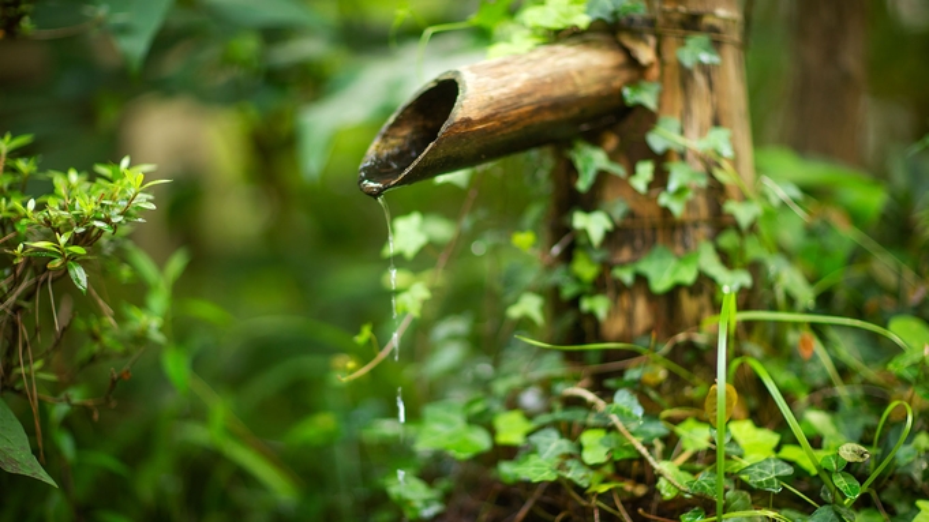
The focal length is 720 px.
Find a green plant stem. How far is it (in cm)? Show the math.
Location: (617, 348)
Opposite edges: (516, 335), (696, 376)
Apparent size = sqrt((696 - 516)**2 + (376 - 335)**2) = 185 px
Real size ~ 17.4 cm
Depth = focal length * real size / apparent size = 720 * 17.4 / 185 = 67.7 cm
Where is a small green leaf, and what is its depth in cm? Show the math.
Location: (450, 431)
Opposite edges: (423, 419), (490, 447)
Apparent size = sqrt((490 - 423)**2 + (447 - 419)**2) = 73 px
Real size ~ 6.9 cm
Depth = focal length * real size / apparent size = 720 * 6.9 / 73 = 68.1 cm
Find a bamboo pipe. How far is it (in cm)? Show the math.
Location: (501, 109)
Opposite edges: (359, 169), (632, 60)
Apparent size = sqrt((632 - 359)**2 + (169 - 60)**2) = 294 px
Real size ~ 24.1 cm
Depth = focal length * real size / apparent size = 720 * 24.1 / 294 = 59.0 cm
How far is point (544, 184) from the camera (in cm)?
73.3
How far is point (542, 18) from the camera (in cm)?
62.4
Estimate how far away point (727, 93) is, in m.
0.685
